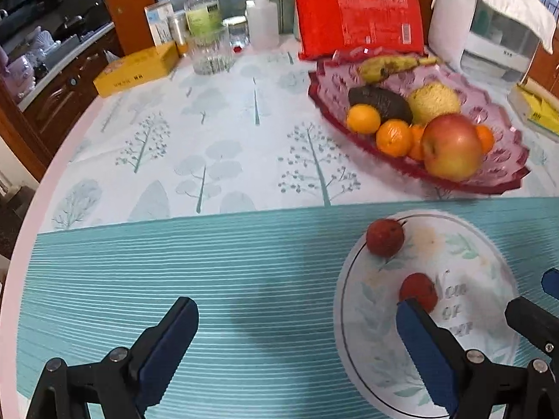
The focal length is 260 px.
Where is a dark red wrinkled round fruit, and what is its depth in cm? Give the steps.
Position in the image: (384, 235)
Opposite edges: (385, 218), (385, 257)
Size in pixels = 257 - 218 = 39 px
Real size: about 3.2 cm
Depth = focal length * real size / size in pixels = 260 * 3.2 / 39 = 21.3 cm
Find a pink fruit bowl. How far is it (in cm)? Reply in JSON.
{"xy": [502, 172], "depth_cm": 20.9}
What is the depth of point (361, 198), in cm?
25.3
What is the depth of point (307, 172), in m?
0.270
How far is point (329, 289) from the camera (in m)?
0.208
